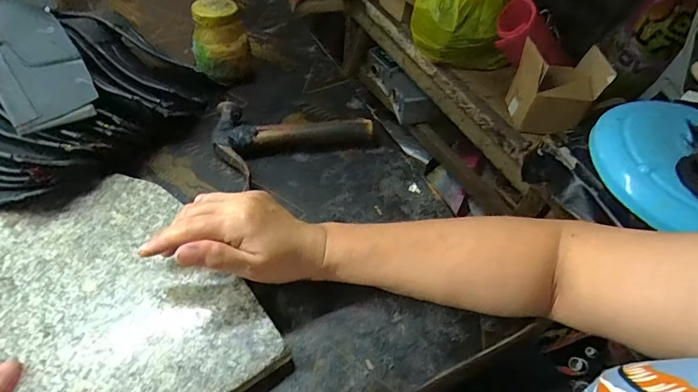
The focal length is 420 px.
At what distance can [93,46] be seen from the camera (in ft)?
1.591

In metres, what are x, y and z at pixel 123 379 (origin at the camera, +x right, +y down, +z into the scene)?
(-0.162, 0.132, 0.300)

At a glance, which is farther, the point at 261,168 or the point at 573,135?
the point at 573,135

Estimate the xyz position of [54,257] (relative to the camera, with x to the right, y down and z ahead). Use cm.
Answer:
(-25.2, 5.3, 35.9)

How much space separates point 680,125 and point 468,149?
0.645 m

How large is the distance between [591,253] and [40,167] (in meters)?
0.463

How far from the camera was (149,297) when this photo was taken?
342mm

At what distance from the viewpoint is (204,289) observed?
351 millimetres

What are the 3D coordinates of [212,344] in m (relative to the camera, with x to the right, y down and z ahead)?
(-0.105, 0.114, 0.321)

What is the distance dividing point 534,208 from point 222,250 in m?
0.603

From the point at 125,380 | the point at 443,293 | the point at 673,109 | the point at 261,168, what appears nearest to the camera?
the point at 125,380

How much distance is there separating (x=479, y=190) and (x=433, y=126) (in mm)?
237

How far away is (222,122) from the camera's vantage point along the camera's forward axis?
1.590 ft

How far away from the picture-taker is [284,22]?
70.7cm

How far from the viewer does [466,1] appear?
3.144 feet

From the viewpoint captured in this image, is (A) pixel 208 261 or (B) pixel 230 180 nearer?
(A) pixel 208 261

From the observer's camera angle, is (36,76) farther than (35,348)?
Yes

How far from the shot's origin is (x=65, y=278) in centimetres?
34.7

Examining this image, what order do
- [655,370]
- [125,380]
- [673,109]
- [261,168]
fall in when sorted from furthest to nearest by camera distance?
[673,109]
[261,168]
[125,380]
[655,370]

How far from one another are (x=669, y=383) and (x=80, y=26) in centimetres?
64.0

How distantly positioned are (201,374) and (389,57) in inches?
48.41

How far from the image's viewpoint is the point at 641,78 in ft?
5.597

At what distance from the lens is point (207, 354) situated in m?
0.316
